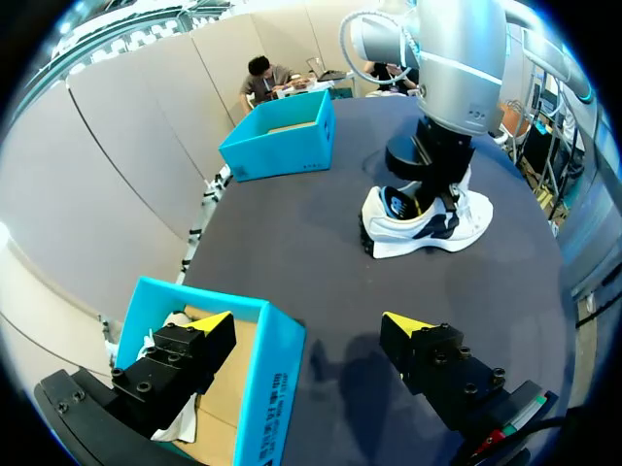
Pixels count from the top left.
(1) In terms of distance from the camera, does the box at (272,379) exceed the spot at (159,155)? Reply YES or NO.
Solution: NO
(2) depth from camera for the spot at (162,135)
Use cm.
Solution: 127.0 cm
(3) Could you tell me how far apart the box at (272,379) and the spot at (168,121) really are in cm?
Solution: 205.9 cm
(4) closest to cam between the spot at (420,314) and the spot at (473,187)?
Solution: The spot at (420,314)
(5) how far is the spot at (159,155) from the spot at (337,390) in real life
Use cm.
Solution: 185.5 cm
